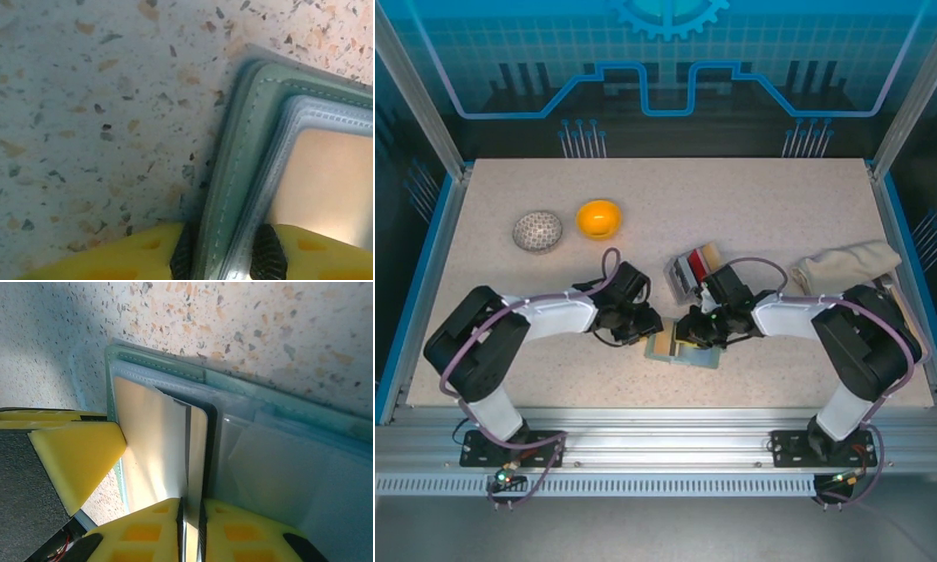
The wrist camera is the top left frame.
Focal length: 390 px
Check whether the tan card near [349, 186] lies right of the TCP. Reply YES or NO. YES
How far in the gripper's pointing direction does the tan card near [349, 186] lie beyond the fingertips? About 16 mm, forward only.
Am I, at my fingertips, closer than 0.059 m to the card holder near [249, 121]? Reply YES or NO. YES
